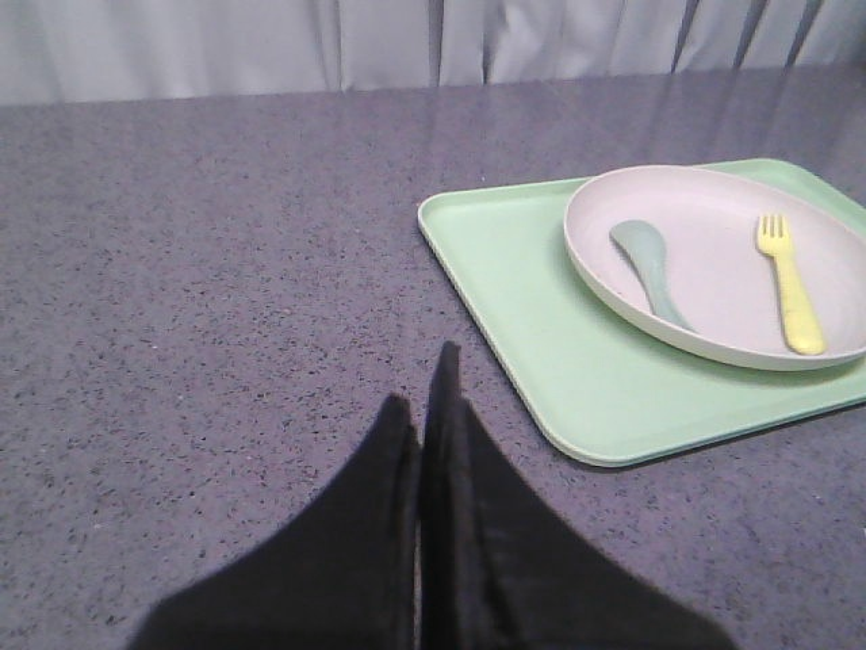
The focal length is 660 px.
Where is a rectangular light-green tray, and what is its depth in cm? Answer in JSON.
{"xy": [614, 396], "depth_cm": 38.2}
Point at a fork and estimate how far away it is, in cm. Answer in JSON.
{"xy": [804, 337], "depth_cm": 42.0}
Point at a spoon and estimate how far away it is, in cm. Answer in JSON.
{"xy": [642, 243], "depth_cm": 47.9}
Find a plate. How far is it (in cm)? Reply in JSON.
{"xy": [705, 210], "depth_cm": 54.7}
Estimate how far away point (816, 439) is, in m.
0.372
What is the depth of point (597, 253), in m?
0.483
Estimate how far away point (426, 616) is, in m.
0.093
